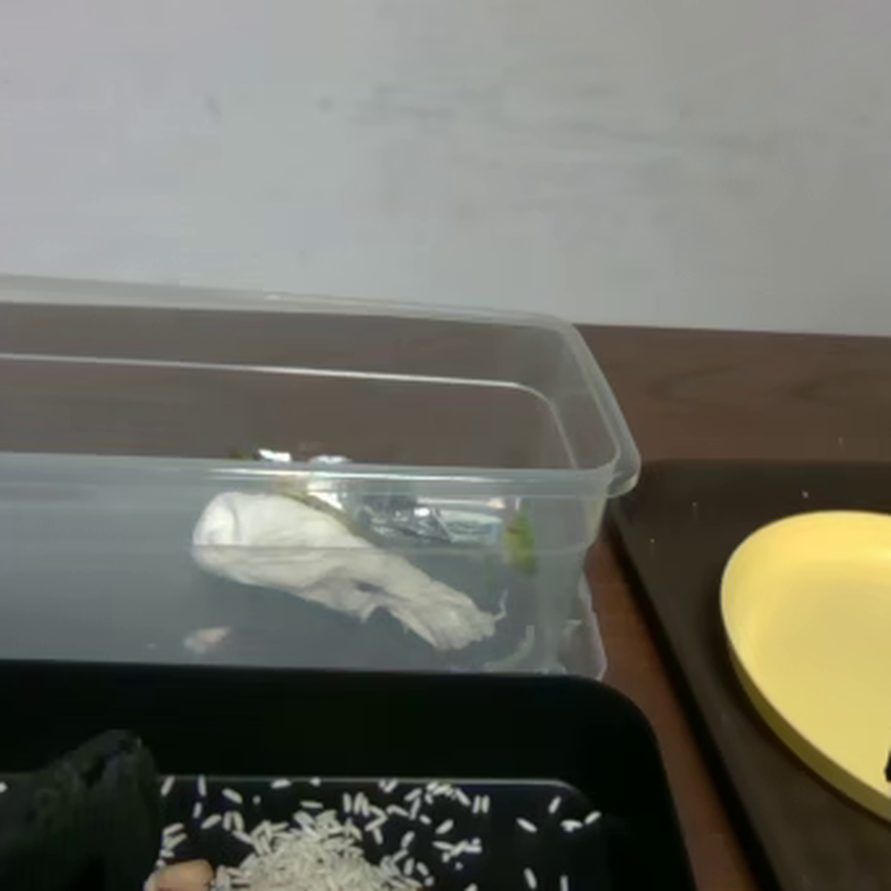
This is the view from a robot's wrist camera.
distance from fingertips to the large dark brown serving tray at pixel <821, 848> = 9.0 inches
